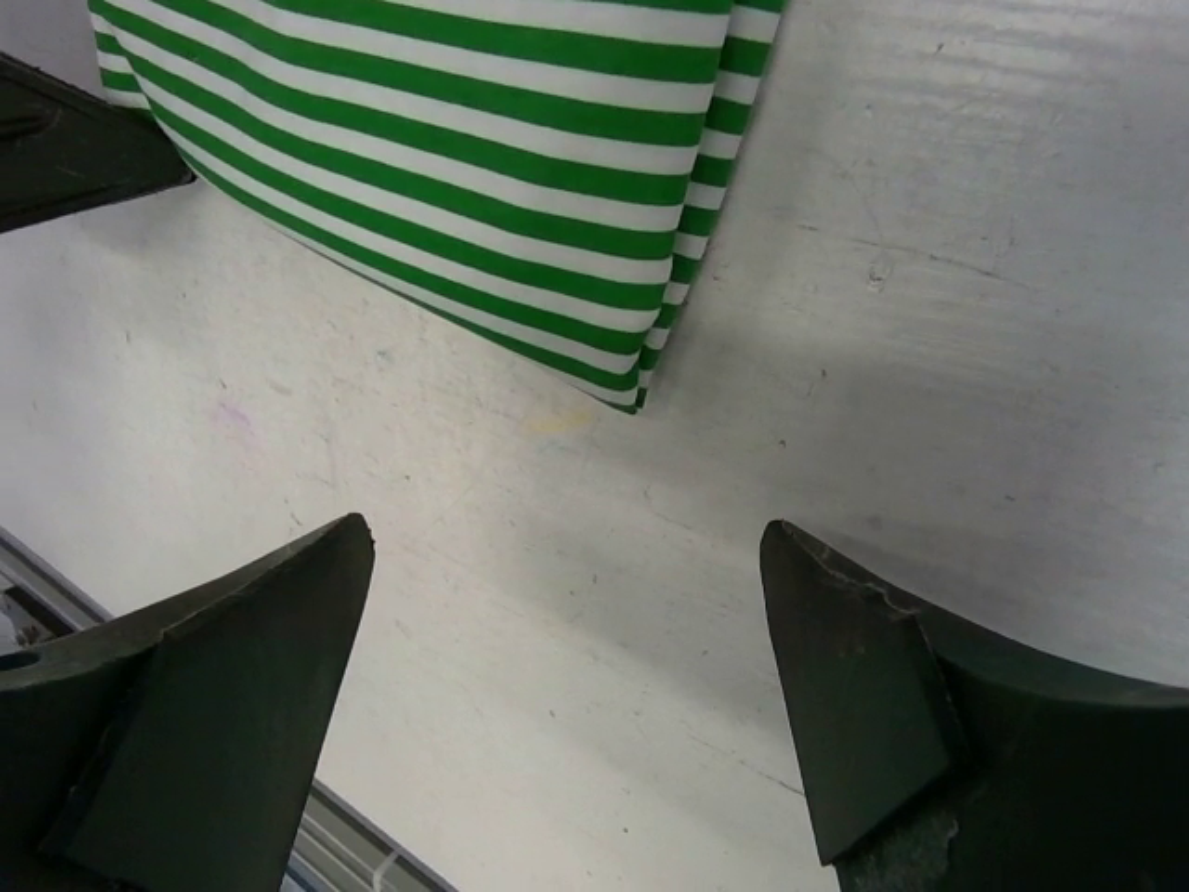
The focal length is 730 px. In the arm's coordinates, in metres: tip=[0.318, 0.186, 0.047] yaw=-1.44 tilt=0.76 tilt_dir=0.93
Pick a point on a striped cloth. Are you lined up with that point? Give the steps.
Striped cloth: pixel (517, 162)
Going straight down, the gripper lands at: (648, 483)
Gap right in the image ≈ -0.016 m
Gap up in the image ≈ 0.071 m
Image right, in the arm's axes = (cos(yaw), sin(yaw)) = (cos(-1.44), sin(-1.44)) = (0.130, -0.991)
Image up, in the arm's axes = (-sin(yaw), cos(yaw)) = (0.991, 0.130)
Move = gap right × image right + gap up × image up = -0.016 × (0.130, -0.991) + 0.071 × (0.991, 0.130) = (0.068, 0.025) m
Target = tip + move = (0.318, 0.186) + (0.068, 0.025) = (0.386, 0.211) m
Distance to move = √(0.068² + 0.025²) = 0.072 m
Lined up (within 0.02 m)? 0.072 ≥ 0.02, so no
